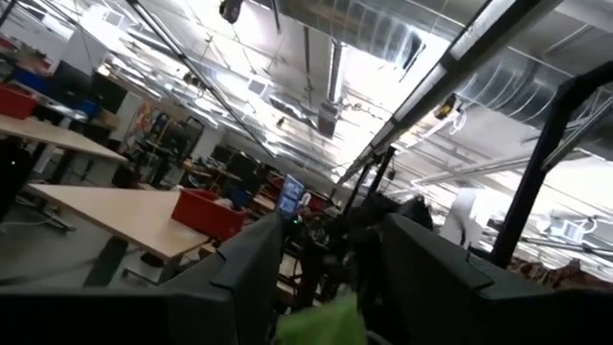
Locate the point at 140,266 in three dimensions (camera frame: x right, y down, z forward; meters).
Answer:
(-1.656, 0.905, 3.032)

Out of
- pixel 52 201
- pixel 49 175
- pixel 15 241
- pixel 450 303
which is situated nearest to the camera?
pixel 450 303

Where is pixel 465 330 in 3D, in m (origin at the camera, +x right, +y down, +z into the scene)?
(0.031, 0.031, 0.061)

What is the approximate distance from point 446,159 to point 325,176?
202.2 cm

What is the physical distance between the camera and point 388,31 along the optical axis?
2418 millimetres

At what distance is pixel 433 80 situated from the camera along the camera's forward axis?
2.02m

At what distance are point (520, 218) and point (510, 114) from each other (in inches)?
84.09

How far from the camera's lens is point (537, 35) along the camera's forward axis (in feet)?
6.80

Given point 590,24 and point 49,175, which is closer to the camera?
point 590,24

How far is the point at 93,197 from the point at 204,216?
644 millimetres

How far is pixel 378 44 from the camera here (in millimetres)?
2570

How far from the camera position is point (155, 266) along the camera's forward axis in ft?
10.33

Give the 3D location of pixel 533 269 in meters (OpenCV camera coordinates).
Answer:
(2.129, 0.899, 2.909)

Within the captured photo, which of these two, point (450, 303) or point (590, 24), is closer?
point (450, 303)

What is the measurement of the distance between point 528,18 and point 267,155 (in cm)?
459.2

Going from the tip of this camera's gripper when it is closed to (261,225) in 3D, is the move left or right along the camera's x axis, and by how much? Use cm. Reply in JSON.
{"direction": "left", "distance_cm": 2.4}

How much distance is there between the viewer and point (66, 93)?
3.75 metres

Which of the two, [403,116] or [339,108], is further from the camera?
[339,108]

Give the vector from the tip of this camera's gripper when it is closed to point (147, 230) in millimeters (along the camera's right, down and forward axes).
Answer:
(-839, 266, 1474)

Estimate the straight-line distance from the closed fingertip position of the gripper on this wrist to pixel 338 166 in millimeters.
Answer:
5492

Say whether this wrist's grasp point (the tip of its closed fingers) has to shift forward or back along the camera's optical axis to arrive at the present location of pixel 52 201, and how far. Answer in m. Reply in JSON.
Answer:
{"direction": "forward", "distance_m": 1.301}

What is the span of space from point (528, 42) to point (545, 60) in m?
0.22

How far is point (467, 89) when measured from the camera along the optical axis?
7.810 ft

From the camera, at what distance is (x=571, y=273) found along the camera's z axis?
2.35m

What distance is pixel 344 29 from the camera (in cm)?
257.1

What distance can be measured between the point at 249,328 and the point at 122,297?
3.7 centimetres

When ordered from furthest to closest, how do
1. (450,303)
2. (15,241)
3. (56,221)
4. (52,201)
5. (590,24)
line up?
(56,221) > (15,241) > (590,24) > (52,201) > (450,303)
